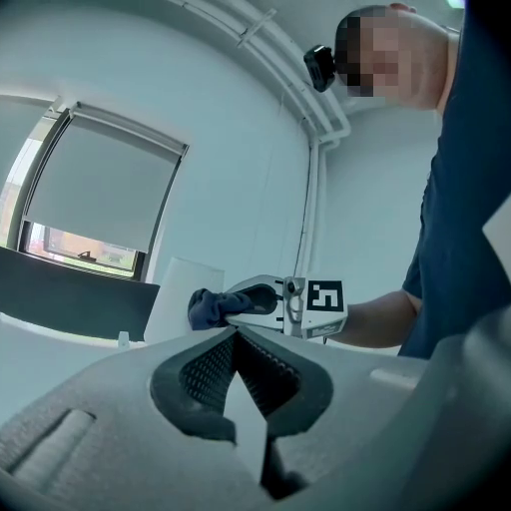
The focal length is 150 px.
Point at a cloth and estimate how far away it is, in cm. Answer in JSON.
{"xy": [209, 307], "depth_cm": 20.9}
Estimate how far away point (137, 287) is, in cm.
46.8
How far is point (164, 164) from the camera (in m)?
0.730
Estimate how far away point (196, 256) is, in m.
0.728
